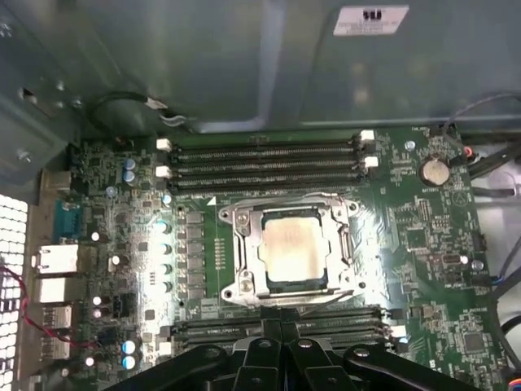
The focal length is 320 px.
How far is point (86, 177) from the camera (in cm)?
23.9
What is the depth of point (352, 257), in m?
0.230
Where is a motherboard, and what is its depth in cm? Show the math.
Location: (183, 234)
Endpoints: (38, 258), (484, 258)
Size in the image = 484 - 38 = 446 px
Physical size ≈ 30.5 cm
Distance from the camera = focal length * physical size / size in the image = 320 * 30.5 / 446 = 21.9 cm
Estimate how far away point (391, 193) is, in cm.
24.5
